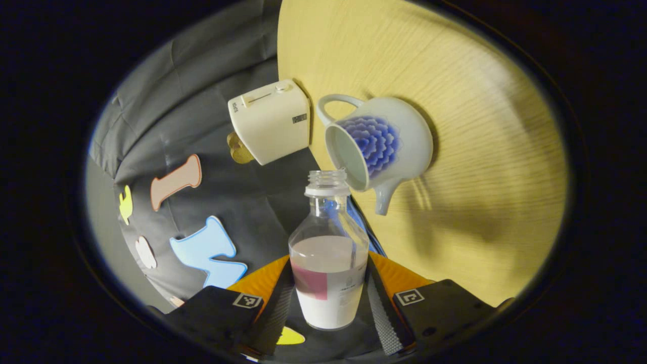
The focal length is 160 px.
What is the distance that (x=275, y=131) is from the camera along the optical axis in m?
0.33

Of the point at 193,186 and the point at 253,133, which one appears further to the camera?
the point at 193,186

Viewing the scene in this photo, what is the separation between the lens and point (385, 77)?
0.12 metres

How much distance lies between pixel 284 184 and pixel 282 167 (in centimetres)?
6.9

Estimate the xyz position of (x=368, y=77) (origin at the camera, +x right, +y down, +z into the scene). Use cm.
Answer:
(4.9, -13.2, 13.4)

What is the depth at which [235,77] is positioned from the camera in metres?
0.48

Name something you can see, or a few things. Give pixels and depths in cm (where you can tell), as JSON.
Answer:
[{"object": "toaster", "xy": [270, 121], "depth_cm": 28.7}, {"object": "teapot", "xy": [400, 136], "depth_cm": 10.0}, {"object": "table", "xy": [480, 152]}]

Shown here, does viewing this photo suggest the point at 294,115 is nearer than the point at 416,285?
No

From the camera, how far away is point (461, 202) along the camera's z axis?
110mm

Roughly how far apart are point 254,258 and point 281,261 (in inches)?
16.84

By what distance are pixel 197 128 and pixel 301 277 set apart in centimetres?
74.5

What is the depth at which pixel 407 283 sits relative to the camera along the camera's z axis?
0.252 ft

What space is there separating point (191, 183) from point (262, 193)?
0.30 meters

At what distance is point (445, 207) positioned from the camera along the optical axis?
133mm

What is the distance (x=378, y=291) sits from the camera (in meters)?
0.08

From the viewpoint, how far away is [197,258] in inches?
15.89

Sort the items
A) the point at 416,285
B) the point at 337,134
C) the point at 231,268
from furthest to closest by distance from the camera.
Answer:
the point at 231,268, the point at 337,134, the point at 416,285

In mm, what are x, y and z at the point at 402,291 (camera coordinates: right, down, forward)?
(47, 72, 67)
